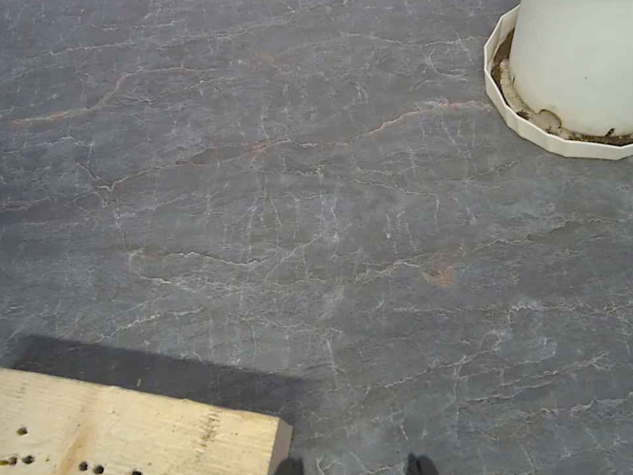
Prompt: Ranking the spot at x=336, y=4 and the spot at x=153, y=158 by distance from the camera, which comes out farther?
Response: The spot at x=336, y=4 is further.

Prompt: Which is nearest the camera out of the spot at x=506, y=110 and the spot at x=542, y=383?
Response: The spot at x=542, y=383 is closest.

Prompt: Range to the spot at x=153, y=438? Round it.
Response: 10 inches or so.

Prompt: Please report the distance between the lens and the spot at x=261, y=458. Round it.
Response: That's 9 inches.

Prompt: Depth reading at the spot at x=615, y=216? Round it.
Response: 12 inches.

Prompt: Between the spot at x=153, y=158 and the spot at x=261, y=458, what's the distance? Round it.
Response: That's roughly 10 inches.

